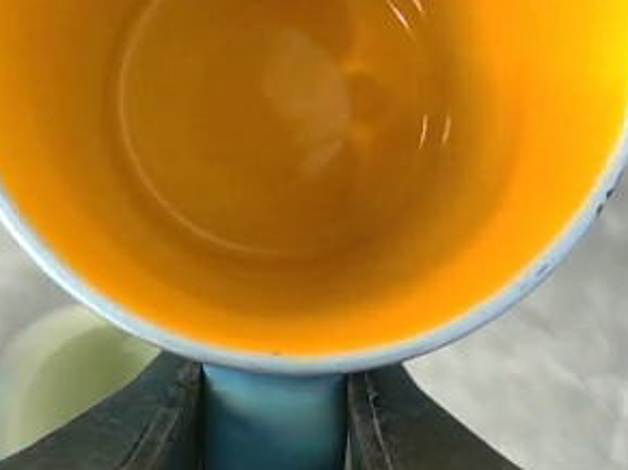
Depth of the point at 344,365 from the viewer in inches?
3.7 inches.
Say the depth of the point at 303,177. Give it in inches.
6.5 inches.
Could you estimate how far the point at 52,83 is from the camera in inches?
4.9 inches.
Depth to the point at 503,50, please. Give it in inches.
5.0 inches.
